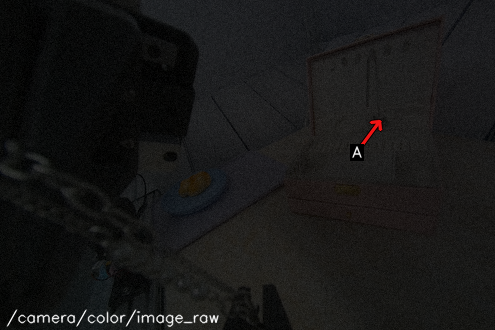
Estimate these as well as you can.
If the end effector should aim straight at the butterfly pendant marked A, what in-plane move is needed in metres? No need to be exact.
Move 0.25 m right and 0.00 m up to align with the butterfly pendant marked A.
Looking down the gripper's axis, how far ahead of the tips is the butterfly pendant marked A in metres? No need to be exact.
0.34 m ahead.
